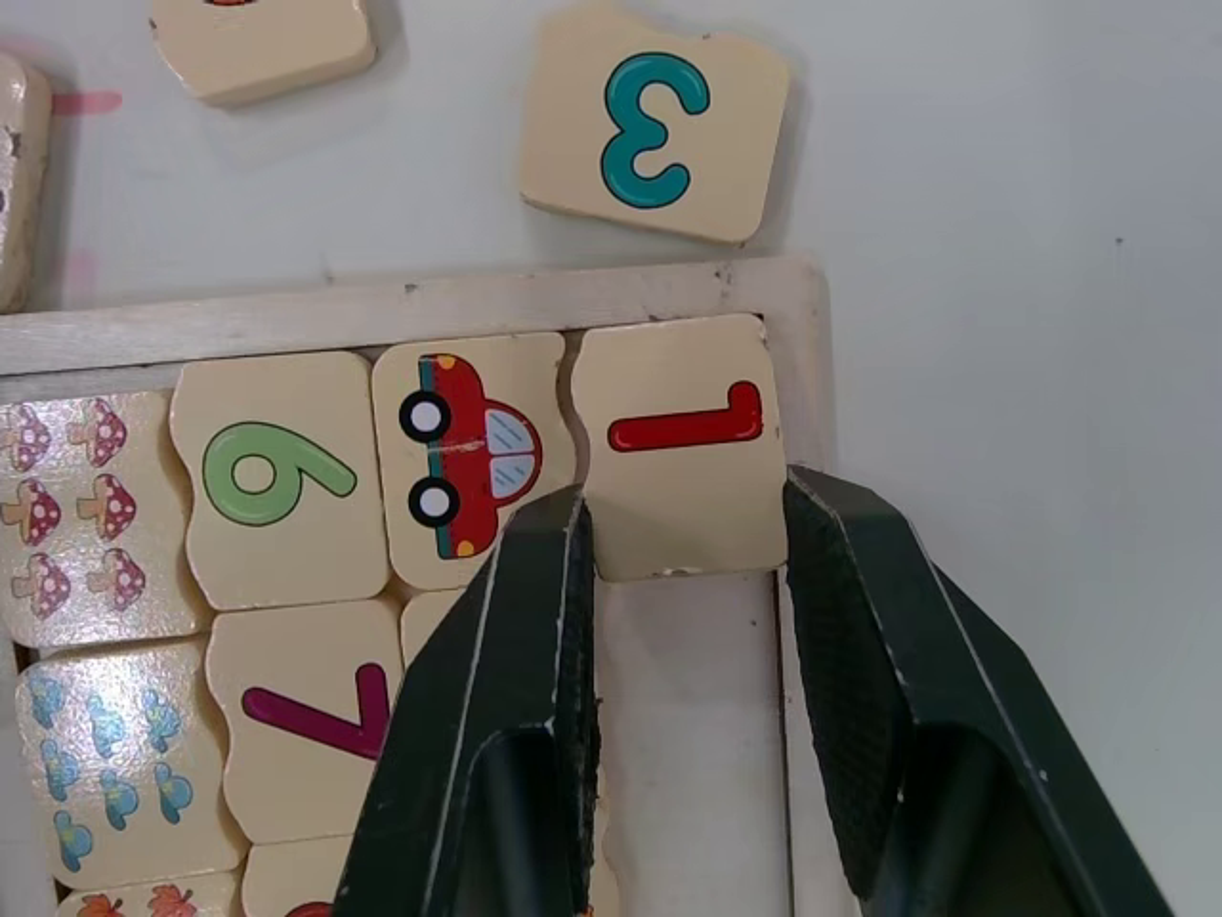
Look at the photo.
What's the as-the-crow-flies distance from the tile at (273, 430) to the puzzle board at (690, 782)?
They're about 8.0cm apart.
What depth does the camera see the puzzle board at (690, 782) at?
11.4cm or so.
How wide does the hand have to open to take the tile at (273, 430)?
Around 2.5cm across.
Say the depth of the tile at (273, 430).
Its depth is about 10.3cm.
